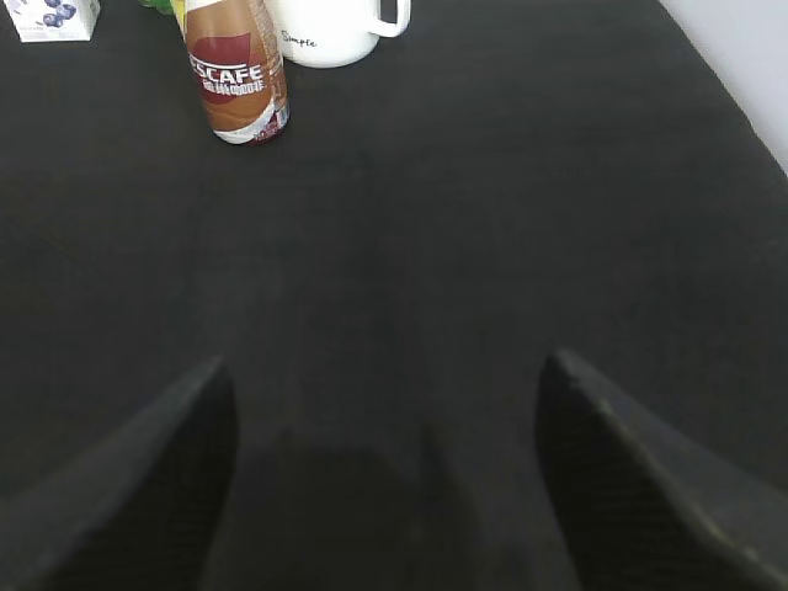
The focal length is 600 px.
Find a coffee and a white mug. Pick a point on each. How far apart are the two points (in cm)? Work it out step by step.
Coffee: at (238, 76), depth ≈ 34.7 cm
White mug: at (329, 30), depth ≈ 42.8 cm
Offset in the image plane ≈ 7.3 cm
Depth offset = 42.8 − 34.7 = 8.1 cm
Total distance = √(offset in the image plane² + depth offset²) = √(7.3² + 8.1²) = 10.9 cm
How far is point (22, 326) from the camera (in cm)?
31.5
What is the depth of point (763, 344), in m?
0.308
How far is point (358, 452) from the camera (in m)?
0.277
